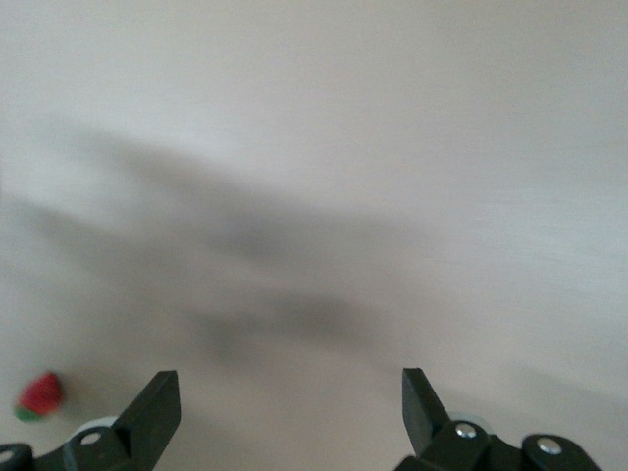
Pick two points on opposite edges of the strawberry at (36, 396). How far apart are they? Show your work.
True span ≈ 3.1 cm
Opposite edges: (29, 383), (47, 415)
Apparent span = √((47 − 29)² + (415 − 383)²) = 37 px
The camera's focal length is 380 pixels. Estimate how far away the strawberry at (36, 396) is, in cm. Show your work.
Depth = focal length × true span / apparent span = 380 × 3.1 / 37 = 31.8 cm
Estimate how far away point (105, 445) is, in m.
0.100
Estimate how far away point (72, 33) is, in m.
0.323
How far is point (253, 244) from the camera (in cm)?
27.6
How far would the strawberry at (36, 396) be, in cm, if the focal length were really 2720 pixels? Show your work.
Depth = focal length × true span / apparent span = 2720 × 3.1 / 37 = 227.9 cm
